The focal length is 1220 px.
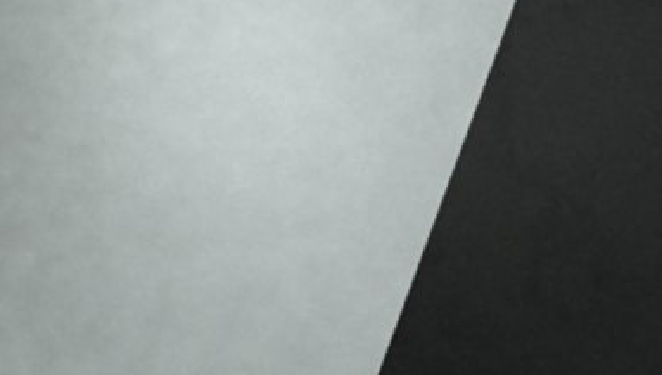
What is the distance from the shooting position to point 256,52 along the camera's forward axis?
4.769ft

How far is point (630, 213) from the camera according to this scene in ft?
1.592

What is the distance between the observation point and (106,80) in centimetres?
148.6

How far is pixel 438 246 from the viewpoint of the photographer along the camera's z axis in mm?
499

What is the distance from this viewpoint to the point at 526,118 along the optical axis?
1.665 feet
